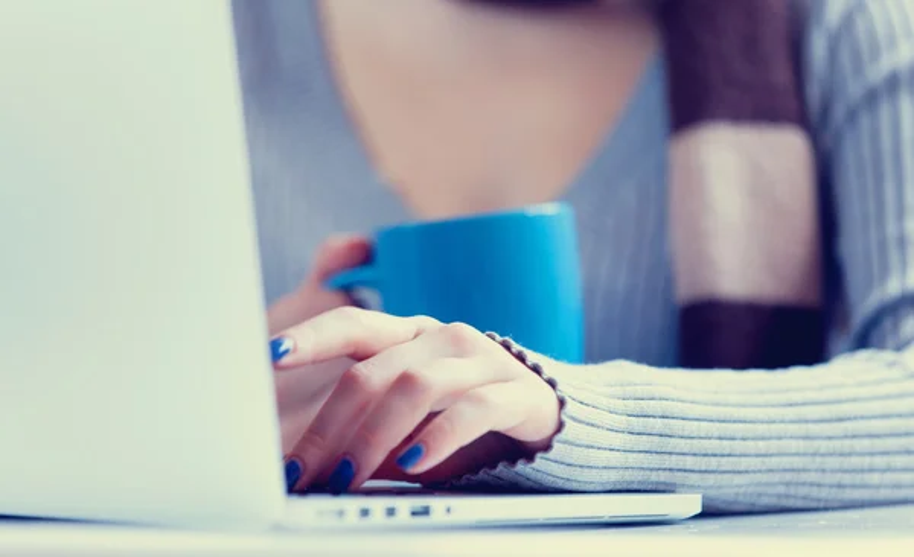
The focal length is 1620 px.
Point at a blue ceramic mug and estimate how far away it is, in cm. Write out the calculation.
Position in the image: (486, 276)
Opposite edges: (334, 276), (581, 288)
Apparent span = sqrt((581 - 334)**2 + (288 - 276)**2) = 247 px
Actual span ~ 11.0 cm
Distance from the camera = focal length * actual span / apparent span = 1620 * 11.0 / 247 = 72.1 cm
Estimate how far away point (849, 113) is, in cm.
102.3
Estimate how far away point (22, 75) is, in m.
0.474
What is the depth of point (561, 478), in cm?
59.8
